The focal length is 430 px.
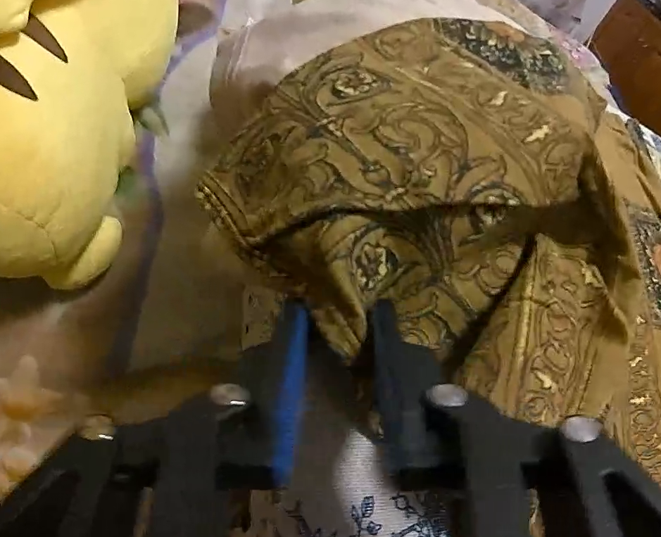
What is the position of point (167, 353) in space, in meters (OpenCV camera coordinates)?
(-0.135, 0.074, 0.342)

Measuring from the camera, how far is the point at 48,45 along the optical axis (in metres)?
0.24

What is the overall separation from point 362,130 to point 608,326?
10.9 cm

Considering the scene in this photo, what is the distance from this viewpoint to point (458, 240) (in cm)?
12.3

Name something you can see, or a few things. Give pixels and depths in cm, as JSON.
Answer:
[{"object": "shirt", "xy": [407, 172], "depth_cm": 12.3}, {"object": "yellow plush toy", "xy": [20, 88], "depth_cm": 21.3}]

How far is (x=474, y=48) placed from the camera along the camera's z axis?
0.17m

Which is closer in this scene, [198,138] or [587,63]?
[198,138]

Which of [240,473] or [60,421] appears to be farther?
[60,421]

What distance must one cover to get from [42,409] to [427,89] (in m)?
0.35

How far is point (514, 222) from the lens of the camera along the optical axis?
4.95 inches

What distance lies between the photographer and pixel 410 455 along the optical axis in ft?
0.23

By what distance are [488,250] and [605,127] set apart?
23.3cm

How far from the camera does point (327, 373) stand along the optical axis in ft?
0.42

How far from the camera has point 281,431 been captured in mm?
76

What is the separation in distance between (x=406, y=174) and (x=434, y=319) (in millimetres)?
43

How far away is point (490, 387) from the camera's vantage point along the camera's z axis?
0.11 metres

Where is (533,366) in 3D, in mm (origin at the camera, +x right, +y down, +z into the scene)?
(58, 30, 115)

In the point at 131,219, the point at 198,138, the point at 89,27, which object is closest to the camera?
the point at 89,27
